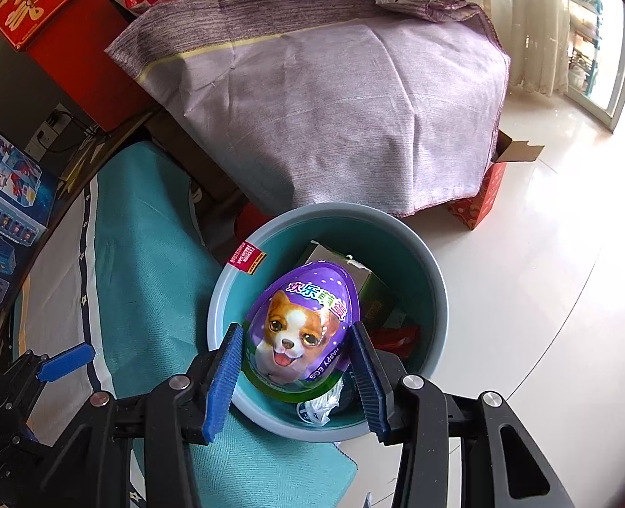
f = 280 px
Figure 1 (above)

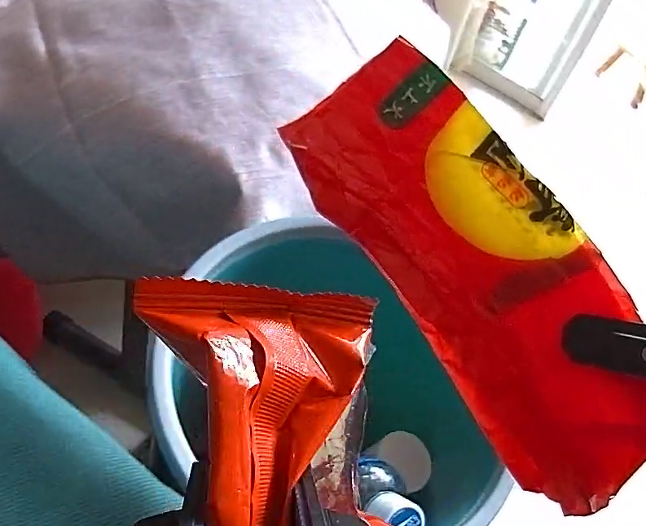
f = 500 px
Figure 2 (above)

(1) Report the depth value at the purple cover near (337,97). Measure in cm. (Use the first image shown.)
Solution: 29.7cm
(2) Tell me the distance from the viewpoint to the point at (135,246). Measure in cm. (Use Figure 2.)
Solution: 38.2cm
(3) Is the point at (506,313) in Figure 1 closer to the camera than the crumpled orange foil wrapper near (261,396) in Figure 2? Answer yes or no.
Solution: no
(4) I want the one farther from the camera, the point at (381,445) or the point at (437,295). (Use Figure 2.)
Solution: the point at (381,445)
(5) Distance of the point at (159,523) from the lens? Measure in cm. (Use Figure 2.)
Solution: 8.3cm
